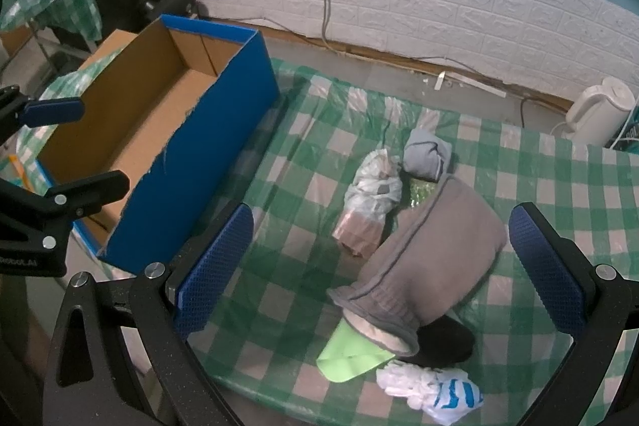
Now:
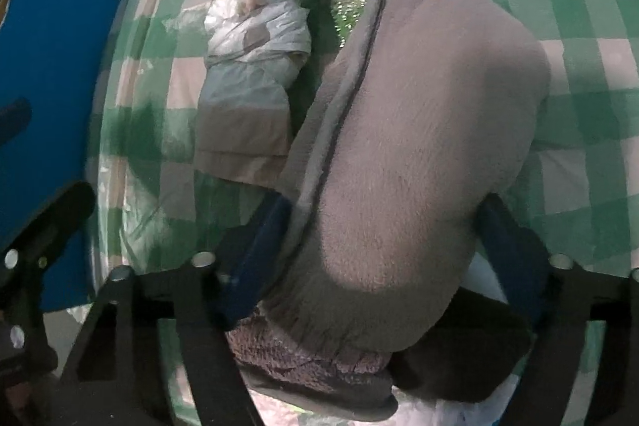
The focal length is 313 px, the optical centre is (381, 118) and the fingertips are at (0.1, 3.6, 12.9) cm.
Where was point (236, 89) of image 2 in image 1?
[367, 209]
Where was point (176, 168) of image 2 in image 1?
[303, 231]
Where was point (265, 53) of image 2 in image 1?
[384, 198]
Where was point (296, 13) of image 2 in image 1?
[400, 184]
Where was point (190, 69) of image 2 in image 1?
[325, 183]
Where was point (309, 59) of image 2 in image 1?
[398, 205]
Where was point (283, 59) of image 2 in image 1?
[389, 202]
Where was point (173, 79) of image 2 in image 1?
[312, 183]
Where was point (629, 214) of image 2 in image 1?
[533, 316]
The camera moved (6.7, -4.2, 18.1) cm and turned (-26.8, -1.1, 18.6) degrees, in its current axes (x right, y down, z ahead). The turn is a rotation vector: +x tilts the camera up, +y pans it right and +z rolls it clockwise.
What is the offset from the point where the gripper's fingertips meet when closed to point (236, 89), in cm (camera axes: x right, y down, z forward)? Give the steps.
In image 1: (367, 209)
Lens distortion: too large to triangulate
Estimated depth ≈ 13.4 cm
Right of the camera ≈ -6.7 cm
Down from the camera ≈ -1.3 cm
Offset = (right, down, depth) - fingertips = (-6.7, -1.3, 13.4) - (0.1, 3.6, 12.9) = (-6.8, -4.9, 0.5) cm
Between the fingers? no
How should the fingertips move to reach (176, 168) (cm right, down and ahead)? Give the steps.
In image 1: (303, 231)
Lens distortion: too large to triangulate
Estimated depth ≈ 16.1 cm
Right of the camera ≈ -12.7 cm
Down from the camera ≈ 3.1 cm
Offset = (right, down, depth) - fingertips = (-12.7, 3.1, 16.1) - (0.1, 3.6, 12.9) = (-12.8, -0.5, 3.2) cm
Between the fingers? no
